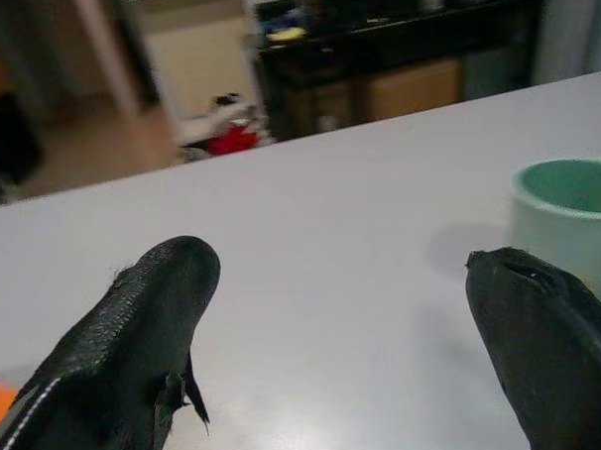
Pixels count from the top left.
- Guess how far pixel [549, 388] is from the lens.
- roughly 7.0 cm
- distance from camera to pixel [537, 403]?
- roughly 7.4 cm
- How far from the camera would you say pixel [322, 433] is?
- roughly 25.2 cm
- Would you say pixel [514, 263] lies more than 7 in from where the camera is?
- nope
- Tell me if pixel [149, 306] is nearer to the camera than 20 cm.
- yep
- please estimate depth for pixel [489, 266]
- roughly 9.0 cm
